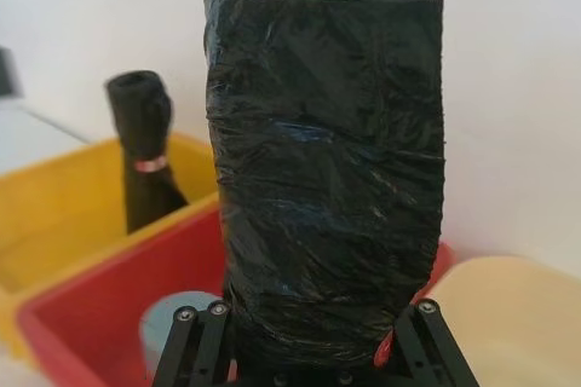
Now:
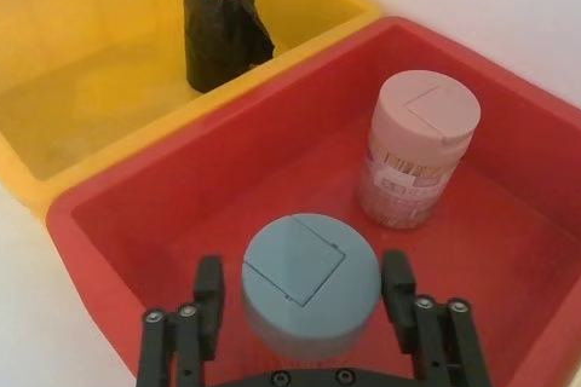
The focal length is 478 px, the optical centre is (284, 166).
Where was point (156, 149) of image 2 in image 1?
[96, 268]
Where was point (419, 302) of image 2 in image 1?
on the gripper
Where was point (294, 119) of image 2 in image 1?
[200, 248]
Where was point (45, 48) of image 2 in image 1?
[16, 223]
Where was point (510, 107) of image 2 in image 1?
hidden
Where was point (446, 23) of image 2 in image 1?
hidden
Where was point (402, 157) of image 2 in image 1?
hidden
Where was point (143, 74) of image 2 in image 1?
[92, 236]
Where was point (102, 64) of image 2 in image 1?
[60, 232]
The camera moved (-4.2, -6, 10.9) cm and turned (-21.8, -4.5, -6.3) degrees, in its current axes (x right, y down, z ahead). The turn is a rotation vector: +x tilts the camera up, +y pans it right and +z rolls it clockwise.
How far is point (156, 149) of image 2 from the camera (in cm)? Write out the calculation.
Match in image 1: (96, 268)
Lens distortion: small
With the camera's turn undone = (96, 268) rotated by (21.8, 4.5, 6.3) degrees = (139, 65)
Parallax in y = 65 - 149 = -84 px
Pixels from centre = 65 - 166 = -101 px
Depth = (focal length × move down - pixels from centre × move ahead) / parallax = (478 × (-6) - (-101) × 10.9) / (-84) = (-2868 - (-1100.9)) / (-84) = -1767.1 / (-84) = 21.0 cm
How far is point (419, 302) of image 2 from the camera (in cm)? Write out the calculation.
Match in image 1: it moves with the camera, so can't triangulate
Depth ≈ 15.1 cm
